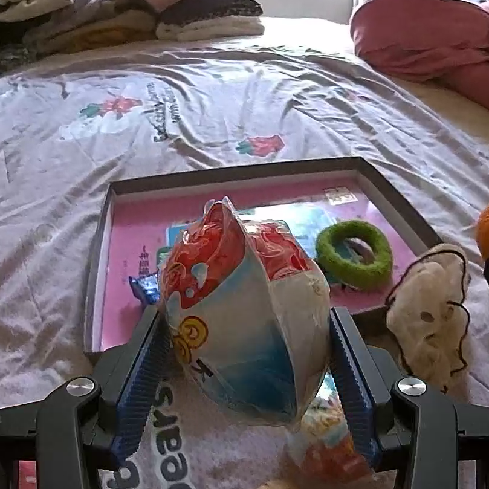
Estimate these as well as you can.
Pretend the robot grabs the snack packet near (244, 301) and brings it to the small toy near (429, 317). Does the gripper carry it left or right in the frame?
right
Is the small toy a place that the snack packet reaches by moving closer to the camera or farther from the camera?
farther
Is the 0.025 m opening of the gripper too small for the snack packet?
yes
